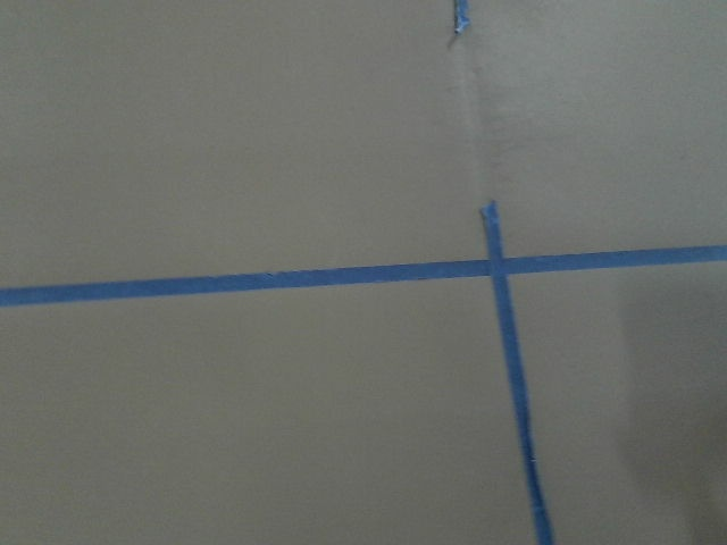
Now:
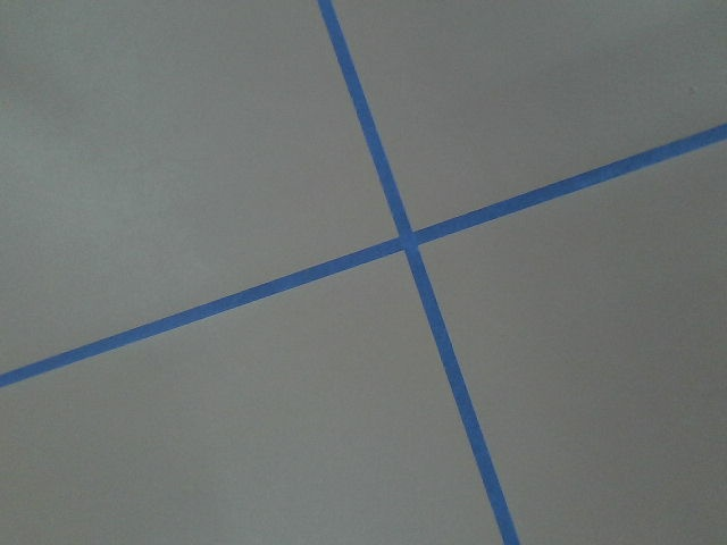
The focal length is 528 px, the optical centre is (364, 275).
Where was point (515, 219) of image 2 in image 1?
out of view
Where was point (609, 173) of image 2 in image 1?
[52, 299]
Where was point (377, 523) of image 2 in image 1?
out of view
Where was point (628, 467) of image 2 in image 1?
out of view
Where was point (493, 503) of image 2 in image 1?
out of view
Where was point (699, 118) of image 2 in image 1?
[167, 266]
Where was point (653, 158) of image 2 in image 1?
[105, 296]
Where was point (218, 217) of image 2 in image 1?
out of view
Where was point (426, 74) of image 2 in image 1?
out of view
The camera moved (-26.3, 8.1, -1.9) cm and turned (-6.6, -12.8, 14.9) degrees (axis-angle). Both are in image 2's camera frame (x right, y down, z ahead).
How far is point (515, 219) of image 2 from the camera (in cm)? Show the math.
Same point in image 1: out of view, so can't triangulate
Depth ≈ 35.7 cm
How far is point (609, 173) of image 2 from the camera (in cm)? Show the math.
Same point in image 1: (52, 299)
Lens distortion: small
With the camera's turn undone = (52, 299) rotated by (6.6, 12.8, -14.9) degrees = (202, 296)
Disparity in x = 202 - 609 = -407 px
Pixels from centre = 202 - 364 = -162 px
Depth = (focal length · move right - pixels from centre · move ahead) / disparity = (528 · (-26.3) - (-162) · (-1.9)) / (-407) = (-13886.4 - 307.8) / (-407) = -14194.2 / (-407) = 34.9 cm
